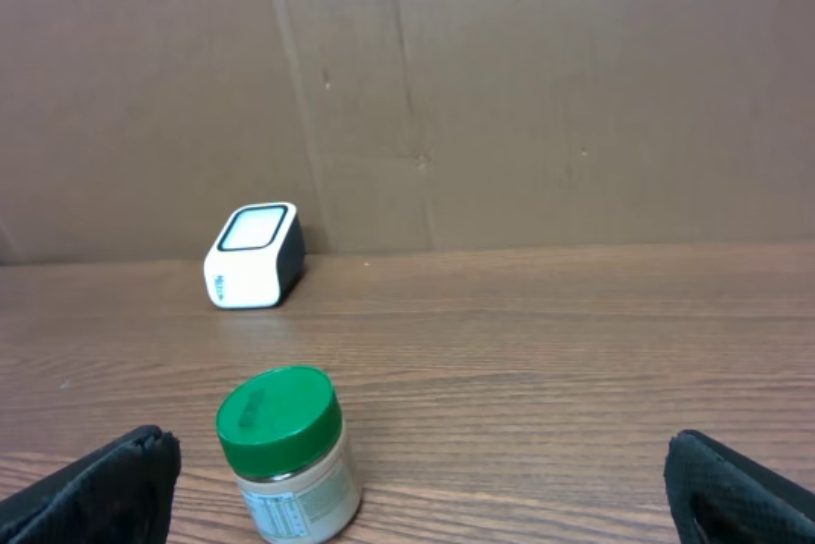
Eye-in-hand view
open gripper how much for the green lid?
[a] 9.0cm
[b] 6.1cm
[b] 6.1cm
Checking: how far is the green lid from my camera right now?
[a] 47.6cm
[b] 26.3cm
[b] 26.3cm
